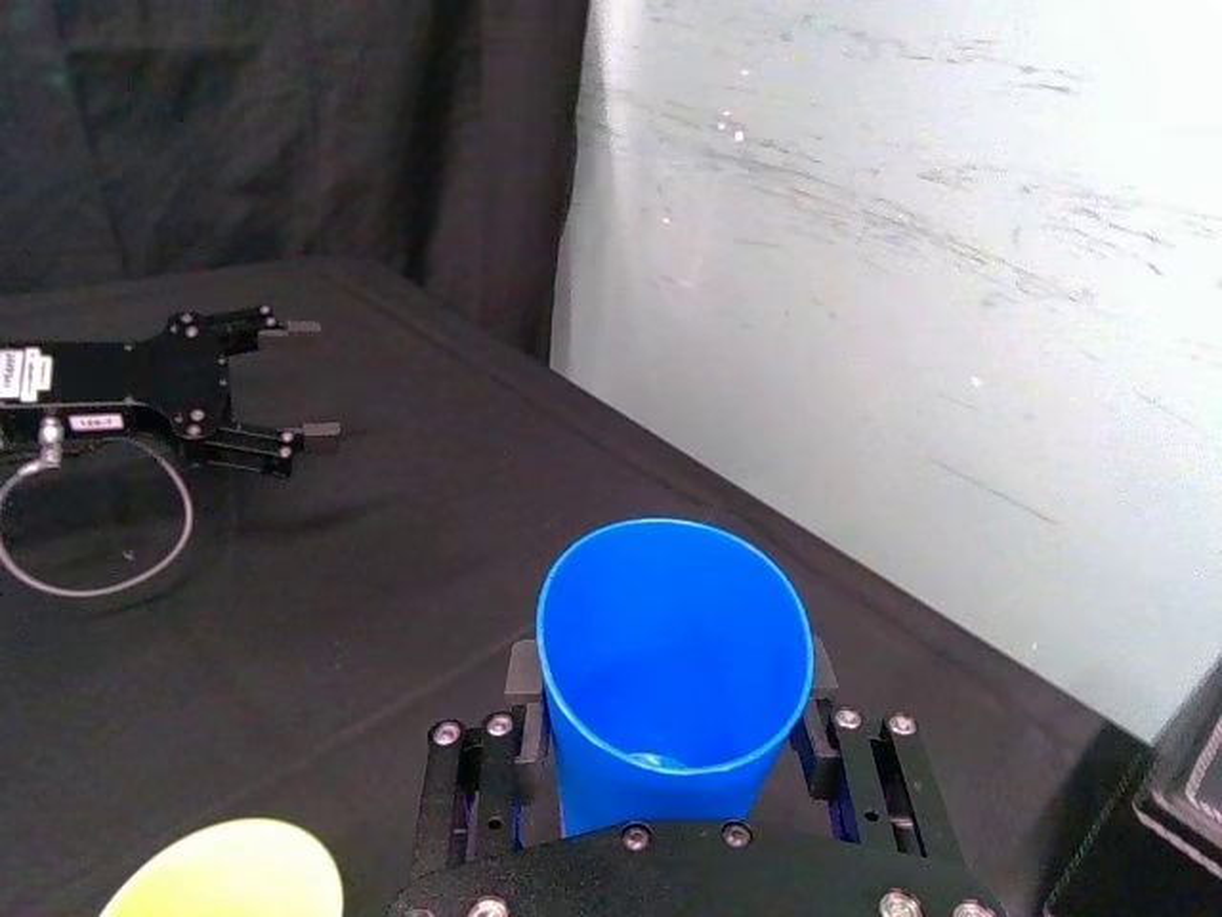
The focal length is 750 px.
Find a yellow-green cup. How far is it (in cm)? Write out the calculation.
Pixel: (249, 868)
Edge pixels: (142, 867), (337, 867)
Span in the image = 337 - 142 = 195 px
Actual span: about 5.3 cm
Depth = focal length * actual span / span in the image = 750 * 5.3 / 195 = 20.4 cm
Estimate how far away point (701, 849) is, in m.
0.120
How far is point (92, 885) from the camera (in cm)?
28.1
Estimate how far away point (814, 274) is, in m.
0.756
